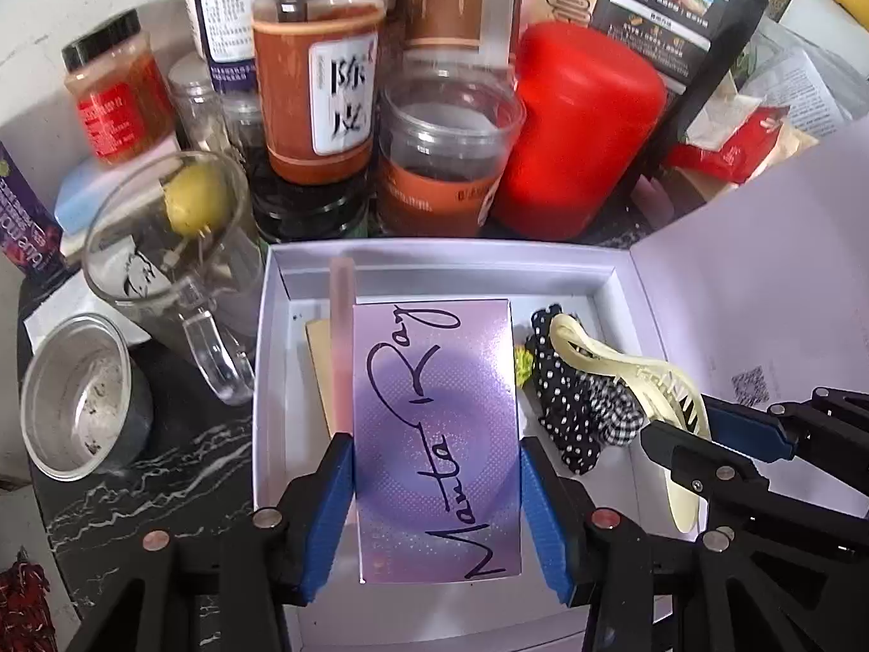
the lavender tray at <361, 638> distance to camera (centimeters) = 16.7
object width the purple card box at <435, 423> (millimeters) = 48
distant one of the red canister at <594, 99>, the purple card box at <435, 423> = red canister
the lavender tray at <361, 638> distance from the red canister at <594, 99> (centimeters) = 32.5
